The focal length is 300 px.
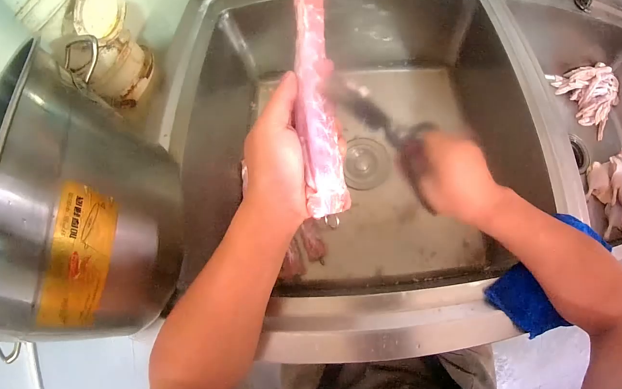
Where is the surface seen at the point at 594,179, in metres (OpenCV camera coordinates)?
(0.684, -0.028, 0.476)

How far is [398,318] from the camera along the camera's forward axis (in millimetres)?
428

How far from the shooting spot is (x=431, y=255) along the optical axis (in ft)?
1.71

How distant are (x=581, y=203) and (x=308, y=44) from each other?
1.276 feet

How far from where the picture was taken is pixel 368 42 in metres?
0.58

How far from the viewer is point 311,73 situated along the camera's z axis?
0.23 m

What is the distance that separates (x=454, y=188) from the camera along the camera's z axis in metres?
0.28

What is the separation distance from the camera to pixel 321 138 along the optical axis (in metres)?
0.23

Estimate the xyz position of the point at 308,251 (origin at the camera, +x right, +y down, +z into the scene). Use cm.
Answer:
(-0.7, 10.8, 56.4)

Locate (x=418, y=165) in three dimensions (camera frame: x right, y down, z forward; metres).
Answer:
(0.106, -0.029, 0.283)

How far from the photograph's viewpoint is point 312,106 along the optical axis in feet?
0.75

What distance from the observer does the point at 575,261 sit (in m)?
0.20

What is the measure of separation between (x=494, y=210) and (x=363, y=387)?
1.172 feet

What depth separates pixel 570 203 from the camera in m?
0.28
